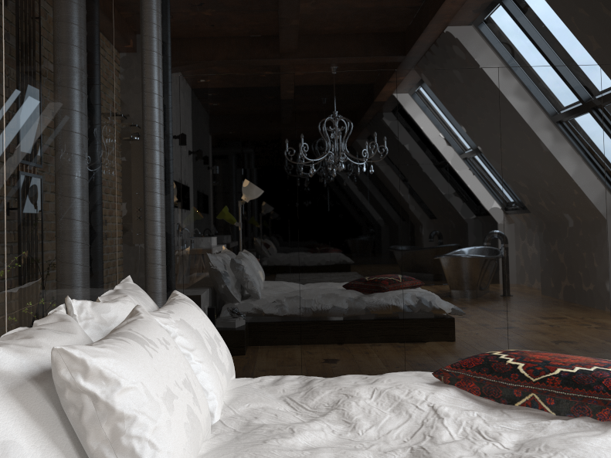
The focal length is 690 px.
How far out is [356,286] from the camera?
4.42 metres

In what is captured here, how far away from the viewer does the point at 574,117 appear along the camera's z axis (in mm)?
4469

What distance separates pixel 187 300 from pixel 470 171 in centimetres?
244

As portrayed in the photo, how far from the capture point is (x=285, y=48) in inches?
174

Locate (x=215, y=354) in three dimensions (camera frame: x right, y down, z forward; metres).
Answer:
(-0.31, 0.43, 2.33)

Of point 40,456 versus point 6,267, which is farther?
point 6,267

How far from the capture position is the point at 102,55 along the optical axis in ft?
10.7

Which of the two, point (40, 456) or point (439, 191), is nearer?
point (40, 456)

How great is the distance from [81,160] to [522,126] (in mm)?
2858

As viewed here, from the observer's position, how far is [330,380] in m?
2.58

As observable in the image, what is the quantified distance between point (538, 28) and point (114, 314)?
3.49 meters

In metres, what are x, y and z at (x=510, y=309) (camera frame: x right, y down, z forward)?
(1.31, 0.51, 4.46)

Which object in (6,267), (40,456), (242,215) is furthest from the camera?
(242,215)

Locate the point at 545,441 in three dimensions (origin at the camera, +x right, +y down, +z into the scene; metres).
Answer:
(0.64, 0.57, 1.88)

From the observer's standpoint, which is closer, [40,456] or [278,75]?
[40,456]

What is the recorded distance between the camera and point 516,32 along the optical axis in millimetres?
4456

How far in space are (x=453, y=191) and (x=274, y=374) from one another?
164cm

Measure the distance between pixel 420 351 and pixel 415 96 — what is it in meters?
1.64

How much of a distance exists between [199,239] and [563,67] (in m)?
2.60

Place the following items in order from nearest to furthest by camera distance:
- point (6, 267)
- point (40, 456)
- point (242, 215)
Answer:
1. point (40, 456)
2. point (6, 267)
3. point (242, 215)

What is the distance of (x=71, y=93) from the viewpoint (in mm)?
2756

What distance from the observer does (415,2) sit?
4435mm

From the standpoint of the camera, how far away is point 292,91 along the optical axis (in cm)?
441
